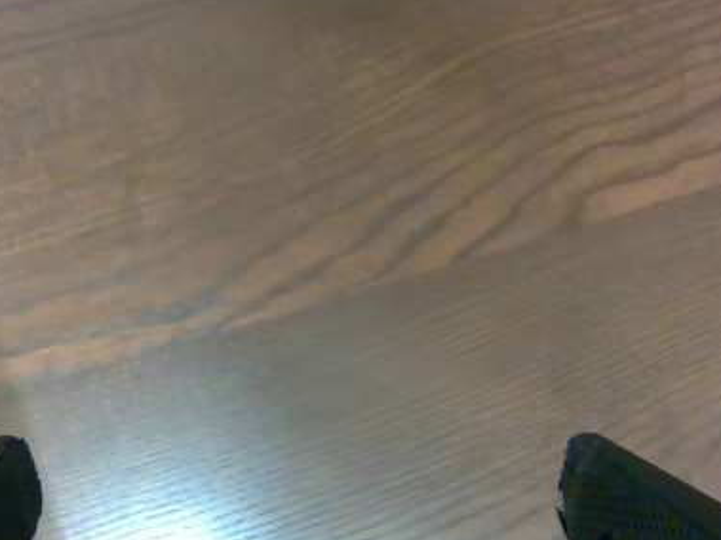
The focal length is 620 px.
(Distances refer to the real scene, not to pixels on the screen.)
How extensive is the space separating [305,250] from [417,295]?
72mm

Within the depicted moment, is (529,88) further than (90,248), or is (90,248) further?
(529,88)

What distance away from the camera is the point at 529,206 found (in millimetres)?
383

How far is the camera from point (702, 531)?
7.1 centimetres

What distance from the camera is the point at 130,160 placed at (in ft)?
1.161

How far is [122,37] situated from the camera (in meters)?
0.355

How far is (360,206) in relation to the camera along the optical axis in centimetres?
37.0

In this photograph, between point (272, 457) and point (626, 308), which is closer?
point (272, 457)

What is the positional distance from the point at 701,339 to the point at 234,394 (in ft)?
0.918

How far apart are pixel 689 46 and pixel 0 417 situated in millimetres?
471

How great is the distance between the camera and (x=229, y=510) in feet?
1.165

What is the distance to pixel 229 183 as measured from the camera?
14.21 inches

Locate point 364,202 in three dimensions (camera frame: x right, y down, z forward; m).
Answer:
(0.001, -0.040, 0.371)

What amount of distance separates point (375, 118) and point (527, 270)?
12.8 cm

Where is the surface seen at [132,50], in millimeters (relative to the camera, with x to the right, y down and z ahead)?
(-137, -133, 356)

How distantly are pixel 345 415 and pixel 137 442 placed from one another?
0.122 meters

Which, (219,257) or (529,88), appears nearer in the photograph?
(219,257)

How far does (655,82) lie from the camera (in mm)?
396

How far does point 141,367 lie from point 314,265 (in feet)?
0.389

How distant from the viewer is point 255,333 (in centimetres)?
36.0

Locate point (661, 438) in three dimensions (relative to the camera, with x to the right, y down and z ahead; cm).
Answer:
(17.6, 10.0, 38.9)
